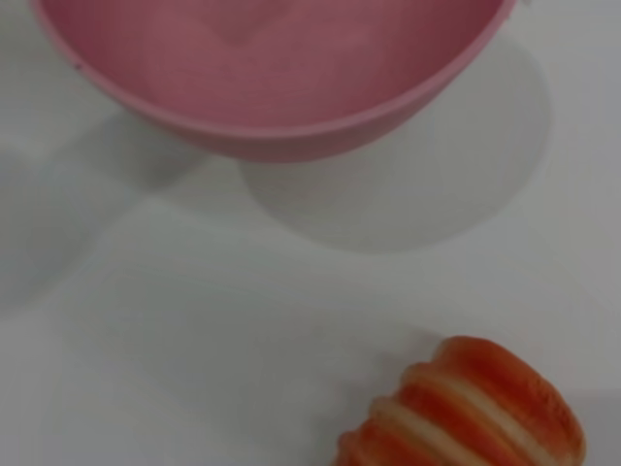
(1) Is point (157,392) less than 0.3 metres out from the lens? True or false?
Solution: true
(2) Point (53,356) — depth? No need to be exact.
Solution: Approximately 0.22 metres.
